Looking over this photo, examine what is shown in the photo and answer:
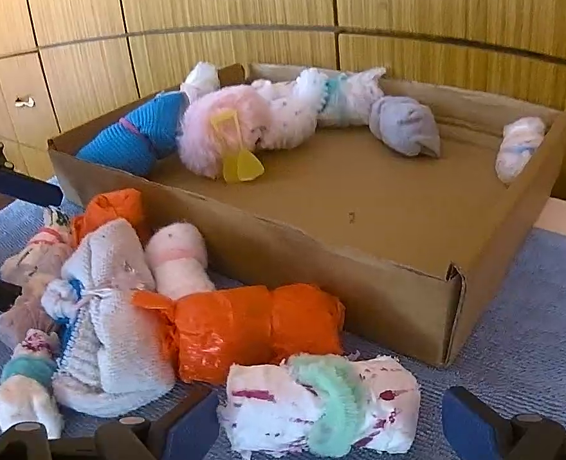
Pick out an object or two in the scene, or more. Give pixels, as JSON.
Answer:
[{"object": "cardboard box", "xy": [334, 258]}, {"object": "teal band", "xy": [328, 407]}]

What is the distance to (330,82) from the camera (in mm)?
355

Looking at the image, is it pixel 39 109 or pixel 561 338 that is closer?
pixel 561 338

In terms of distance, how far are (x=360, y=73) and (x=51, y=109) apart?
2.078ft

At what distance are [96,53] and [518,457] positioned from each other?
2.162 feet

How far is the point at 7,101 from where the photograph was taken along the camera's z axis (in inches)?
35.75

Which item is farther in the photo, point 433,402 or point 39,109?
point 39,109

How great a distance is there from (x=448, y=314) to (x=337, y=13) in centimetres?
26.0

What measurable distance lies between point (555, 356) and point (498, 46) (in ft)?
0.648

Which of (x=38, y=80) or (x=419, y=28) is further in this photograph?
(x=38, y=80)

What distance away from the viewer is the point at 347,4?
1.073 feet

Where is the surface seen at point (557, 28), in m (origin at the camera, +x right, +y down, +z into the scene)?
(0.159, -0.127, 0.237)

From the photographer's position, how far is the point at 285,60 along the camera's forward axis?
0.393m

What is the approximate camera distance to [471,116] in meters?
0.313

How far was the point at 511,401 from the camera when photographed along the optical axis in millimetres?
174

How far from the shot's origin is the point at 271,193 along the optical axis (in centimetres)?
31.7

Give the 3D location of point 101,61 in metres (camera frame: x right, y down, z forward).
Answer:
(-0.248, -0.231, 0.591)

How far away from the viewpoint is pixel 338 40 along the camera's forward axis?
1.161ft
